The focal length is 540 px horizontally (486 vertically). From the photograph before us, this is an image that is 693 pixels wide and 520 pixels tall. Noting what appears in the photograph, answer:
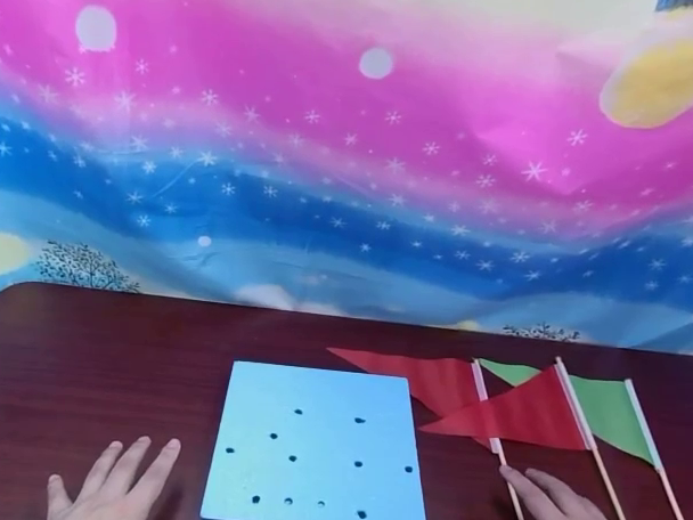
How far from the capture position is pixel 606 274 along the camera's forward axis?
0.700 metres

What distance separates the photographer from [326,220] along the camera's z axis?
2.045 feet

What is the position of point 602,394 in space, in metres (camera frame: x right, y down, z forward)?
(0.308, 0.184, 0.682)

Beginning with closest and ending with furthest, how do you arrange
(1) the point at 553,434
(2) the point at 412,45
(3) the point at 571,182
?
(2) the point at 412,45, (3) the point at 571,182, (1) the point at 553,434

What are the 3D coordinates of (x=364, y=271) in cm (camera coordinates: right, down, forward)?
(2.1, 1.7, 67.8)

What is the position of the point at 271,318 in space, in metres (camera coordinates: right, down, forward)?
(-0.104, 0.089, 0.721)

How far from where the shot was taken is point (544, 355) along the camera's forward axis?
73.3 centimetres

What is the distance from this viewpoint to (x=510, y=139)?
0.493m

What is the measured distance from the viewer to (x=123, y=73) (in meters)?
0.492

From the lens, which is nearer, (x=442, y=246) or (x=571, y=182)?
(x=571, y=182)

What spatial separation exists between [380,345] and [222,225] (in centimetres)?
26.4

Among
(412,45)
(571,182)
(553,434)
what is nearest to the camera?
(412,45)

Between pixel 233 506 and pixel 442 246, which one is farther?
pixel 442 246

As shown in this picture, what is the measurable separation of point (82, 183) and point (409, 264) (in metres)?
0.385

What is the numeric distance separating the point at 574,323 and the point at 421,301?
21.5cm

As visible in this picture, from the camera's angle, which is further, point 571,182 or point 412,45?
point 571,182

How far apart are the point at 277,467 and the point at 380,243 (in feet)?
0.983

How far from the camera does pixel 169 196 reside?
1.924 feet

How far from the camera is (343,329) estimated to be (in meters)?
0.723

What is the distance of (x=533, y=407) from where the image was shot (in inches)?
25.37

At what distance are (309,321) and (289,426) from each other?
217 mm

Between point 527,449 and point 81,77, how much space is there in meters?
0.611

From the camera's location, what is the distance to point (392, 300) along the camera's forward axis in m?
0.705
